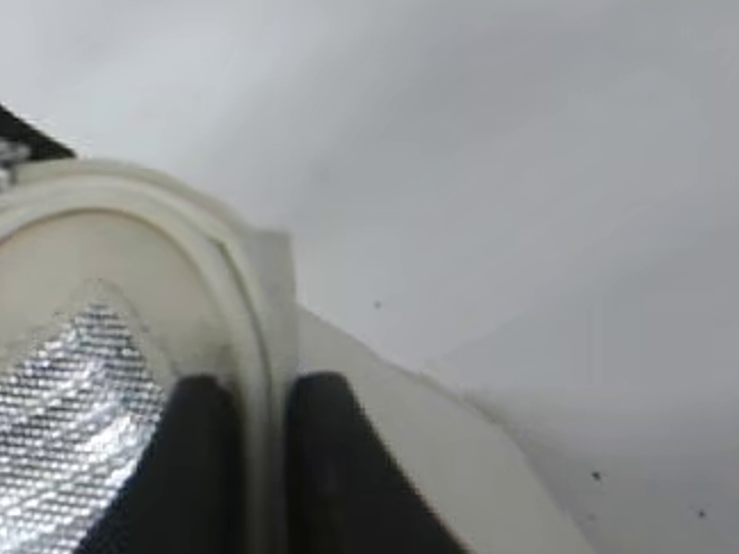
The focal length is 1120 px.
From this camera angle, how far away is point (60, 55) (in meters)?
0.280

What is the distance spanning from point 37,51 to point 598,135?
147mm

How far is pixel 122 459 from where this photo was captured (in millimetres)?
113

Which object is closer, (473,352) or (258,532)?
(258,532)

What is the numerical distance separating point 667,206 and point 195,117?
0.109m

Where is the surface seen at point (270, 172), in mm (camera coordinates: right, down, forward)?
(-22, -23, 248)

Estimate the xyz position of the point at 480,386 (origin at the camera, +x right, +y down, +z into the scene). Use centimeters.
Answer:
(2.1, 2.1, 21.7)

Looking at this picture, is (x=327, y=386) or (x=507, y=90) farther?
(x=507, y=90)

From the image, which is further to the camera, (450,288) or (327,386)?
(450,288)

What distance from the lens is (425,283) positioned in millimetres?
227

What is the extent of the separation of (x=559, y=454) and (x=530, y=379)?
15 millimetres

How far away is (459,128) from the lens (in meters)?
0.234

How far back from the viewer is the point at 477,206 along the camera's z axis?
0.228m

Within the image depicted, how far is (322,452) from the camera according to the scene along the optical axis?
0.325ft

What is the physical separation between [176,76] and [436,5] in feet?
0.213

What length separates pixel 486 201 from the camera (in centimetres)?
22.7

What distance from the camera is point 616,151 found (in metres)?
0.221

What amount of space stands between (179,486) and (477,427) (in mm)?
126

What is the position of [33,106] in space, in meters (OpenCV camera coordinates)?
(-0.086, -0.044, 0.279)

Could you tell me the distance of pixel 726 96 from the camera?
21.6cm

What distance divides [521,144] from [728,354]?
0.188ft
